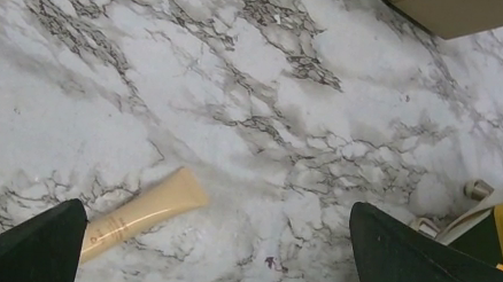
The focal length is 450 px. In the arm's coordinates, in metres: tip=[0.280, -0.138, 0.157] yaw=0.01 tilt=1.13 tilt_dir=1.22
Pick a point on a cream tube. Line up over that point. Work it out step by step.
Cream tube: at (180, 195)
Going straight down, the gripper lands at: (78, 215)
Gap right in the image ≈ 0.061 m
Gap up in the image ≈ 0.013 m
Image right, in the arm's axes = (cos(yaw), sin(yaw)) = (cos(0.01), sin(0.01)) = (1.000, 0.010)
Image up, in the arm's axes = (-sin(yaw), cos(yaw)) = (-0.010, 1.000)
Move = gap right × image right + gap up × image up = 0.061 × (1.000, 0.010) + 0.013 × (-0.010, 1.000) = (0.061, 0.014) m
Target = tip + move = (0.280, -0.138) + (0.061, 0.014) = (0.341, -0.124) m
Length of the move = √(0.061² + 0.014²) = 0.063 m
Lined up before moving (within 0.02 m)? 0.063 ≥ 0.02, so no
